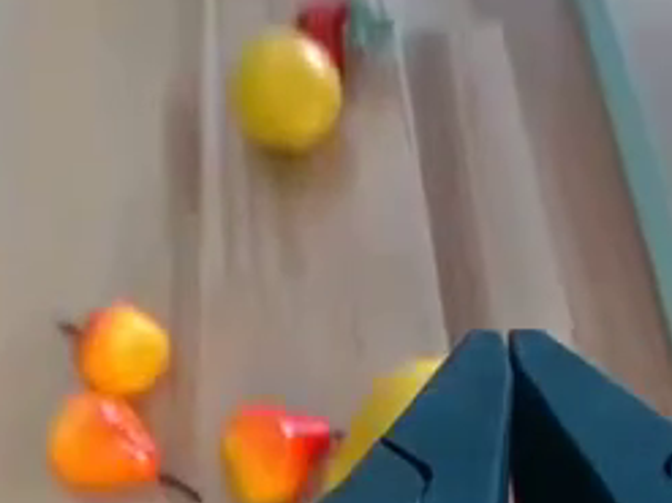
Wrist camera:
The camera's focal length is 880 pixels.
closer: the point at (17, 275) or the point at (319, 439)	point at (319, 439)
the point at (9, 1) distance to camera (metres)	0.425
the point at (629, 53) distance from viewpoint (metres)	0.361
camera depth of the point at (450, 110) (metres)	0.359
sensor-to-point at (205, 237) distance (metres)	0.345
the point at (466, 289) camera distance (metres)	0.318
